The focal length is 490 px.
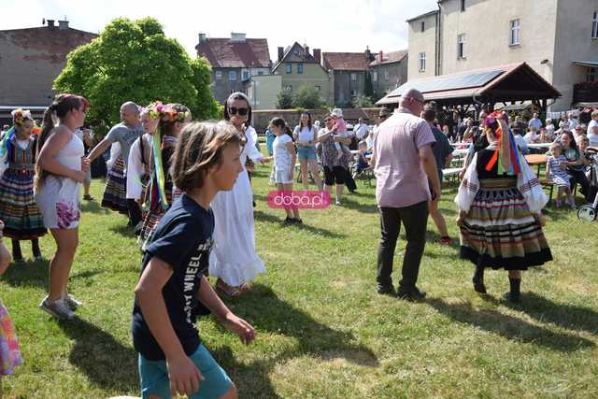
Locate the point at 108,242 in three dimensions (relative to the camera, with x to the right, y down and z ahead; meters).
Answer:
(-2.89, 0.65, 7.51)

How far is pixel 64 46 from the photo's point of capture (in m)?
41.7

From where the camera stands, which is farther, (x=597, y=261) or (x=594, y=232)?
(x=594, y=232)

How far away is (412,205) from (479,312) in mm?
1181

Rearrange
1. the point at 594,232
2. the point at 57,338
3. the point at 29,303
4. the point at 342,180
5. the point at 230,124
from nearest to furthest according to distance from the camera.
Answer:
the point at 230,124 < the point at 57,338 < the point at 29,303 < the point at 594,232 < the point at 342,180

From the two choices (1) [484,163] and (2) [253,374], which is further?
(1) [484,163]

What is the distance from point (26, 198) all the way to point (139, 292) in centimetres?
536

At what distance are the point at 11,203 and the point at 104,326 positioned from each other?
287 centimetres

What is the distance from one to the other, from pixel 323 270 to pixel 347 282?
1.66 ft

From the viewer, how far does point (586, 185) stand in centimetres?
1016

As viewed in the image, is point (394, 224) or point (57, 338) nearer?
point (57, 338)

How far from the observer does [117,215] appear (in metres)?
9.71

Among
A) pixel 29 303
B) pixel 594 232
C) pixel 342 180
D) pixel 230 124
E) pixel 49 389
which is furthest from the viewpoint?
pixel 342 180

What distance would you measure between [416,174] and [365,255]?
211 centimetres

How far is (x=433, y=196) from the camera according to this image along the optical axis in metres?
5.85

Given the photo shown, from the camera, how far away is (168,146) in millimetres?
4172

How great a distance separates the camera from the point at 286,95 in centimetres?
6022

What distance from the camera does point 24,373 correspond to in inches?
140

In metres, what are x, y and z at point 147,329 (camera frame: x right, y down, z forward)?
(-0.60, 0.51, 1.95)

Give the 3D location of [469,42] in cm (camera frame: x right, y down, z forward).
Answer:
(1181, -1087, 3422)

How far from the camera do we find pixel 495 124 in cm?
470

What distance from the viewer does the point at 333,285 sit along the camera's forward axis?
215 inches

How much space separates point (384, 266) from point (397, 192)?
31.3 inches
